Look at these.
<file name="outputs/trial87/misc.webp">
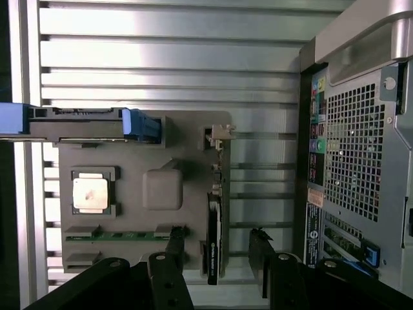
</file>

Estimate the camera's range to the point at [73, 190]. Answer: 30.6 cm
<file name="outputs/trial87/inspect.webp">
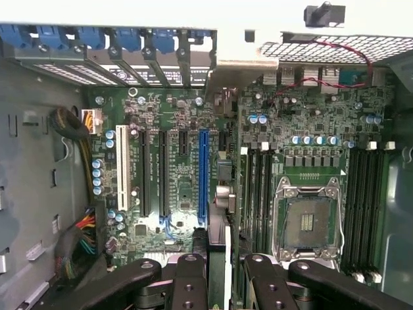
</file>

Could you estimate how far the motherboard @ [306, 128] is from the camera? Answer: 27.5 cm
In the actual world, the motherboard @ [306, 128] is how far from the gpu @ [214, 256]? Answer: 19.8 cm
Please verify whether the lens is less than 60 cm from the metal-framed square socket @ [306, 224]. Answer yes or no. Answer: Yes
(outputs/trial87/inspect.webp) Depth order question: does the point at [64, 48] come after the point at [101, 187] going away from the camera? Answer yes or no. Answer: No
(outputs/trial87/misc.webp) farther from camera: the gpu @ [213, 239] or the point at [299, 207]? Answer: The point at [299, 207]
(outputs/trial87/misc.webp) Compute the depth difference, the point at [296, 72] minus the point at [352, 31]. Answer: 11.9 cm
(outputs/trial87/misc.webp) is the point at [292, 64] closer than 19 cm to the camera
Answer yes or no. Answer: No
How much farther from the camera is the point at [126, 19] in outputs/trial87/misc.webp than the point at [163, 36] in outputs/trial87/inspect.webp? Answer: 17.4 cm
